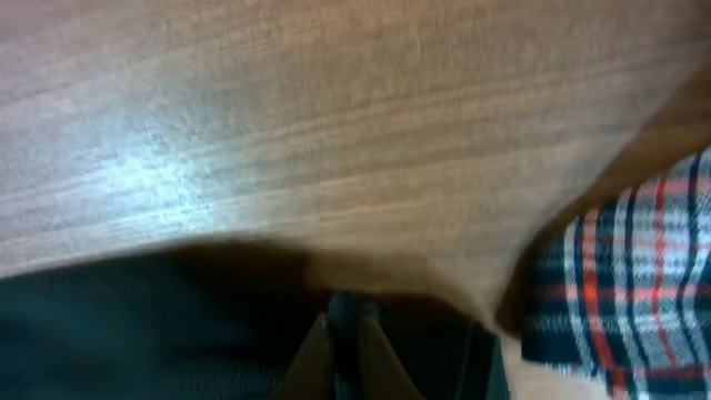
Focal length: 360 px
How far from the camera would you say the surface at (473, 270) is? Use a full sentence.
The camera is separated from the surface at (473, 270) by 152 mm.
need distance the surface at (383, 291) to the surface at (182, 376)
Use a full sentence.
The surface at (182, 376) lies at a distance from the surface at (383, 291) of about 114 mm.
Which is closer to where the photo was taken from, the surface at (330, 29) or the surface at (182, 376)? Use a full sentence.
Comparing the surface at (330, 29) and the surface at (182, 376), the smaller distance from the camera belongs to the surface at (330, 29).
Looking at this photo, what's the depth of the surface at (554, 72)? Use a full sentence.
The surface at (554, 72) has a depth from the camera of 135 mm.
how far is the surface at (473, 270) from the surface at (554, 72) in real life
Use a full sentence.
Going straight from the surface at (554, 72) to the surface at (473, 270) covers 84 mm.
Is the surface at (414, 133) more distant from the camera than 80 mm?
Yes
nearer the camera? the surface at (383, 291) or the surface at (670, 179)
Use a full sentence.
Between the surface at (383, 291) and the surface at (670, 179), the lens is nearest to the surface at (670, 179).
